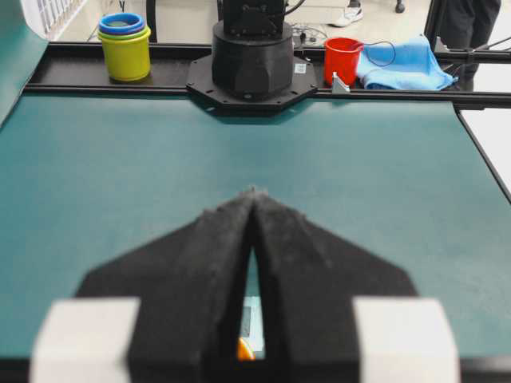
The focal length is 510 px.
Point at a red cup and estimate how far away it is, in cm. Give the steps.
Pixel: (342, 58)
Endpoints: (324, 61), (357, 63)
Size in the image = sqrt((357 - 324)^2 + (63 - 61)^2) = 33 px
True size ≈ 5.4 cm
Depth = focal length * true size / size in the image = 510 * 5.4 / 33 = 83.5 cm
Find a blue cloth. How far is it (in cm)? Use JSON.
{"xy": [403, 67], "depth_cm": 88.5}
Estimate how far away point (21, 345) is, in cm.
42.0
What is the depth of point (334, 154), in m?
0.680
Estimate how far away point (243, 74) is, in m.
0.716
